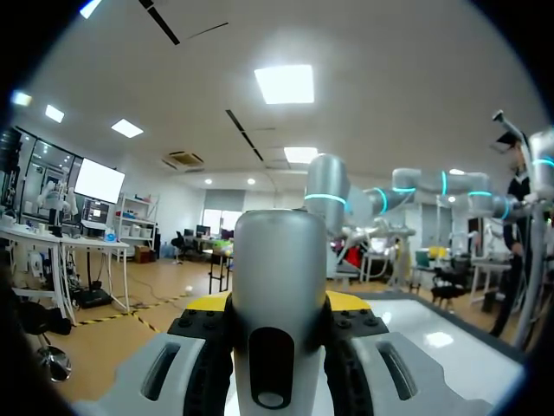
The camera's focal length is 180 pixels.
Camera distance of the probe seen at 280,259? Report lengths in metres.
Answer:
approx. 0.08 meters
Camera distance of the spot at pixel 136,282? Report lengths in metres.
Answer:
approx. 2.07 meters
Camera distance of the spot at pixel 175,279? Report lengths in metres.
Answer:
approx. 2.84 meters
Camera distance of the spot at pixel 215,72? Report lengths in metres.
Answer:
approx. 1.47 meters
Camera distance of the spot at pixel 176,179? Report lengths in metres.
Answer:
approx. 4.84 meters
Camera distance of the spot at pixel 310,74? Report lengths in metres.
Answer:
approx. 1.42 meters
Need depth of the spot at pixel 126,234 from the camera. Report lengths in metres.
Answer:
approx. 3.07 meters
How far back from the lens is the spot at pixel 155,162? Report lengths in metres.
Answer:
approx. 3.87 meters
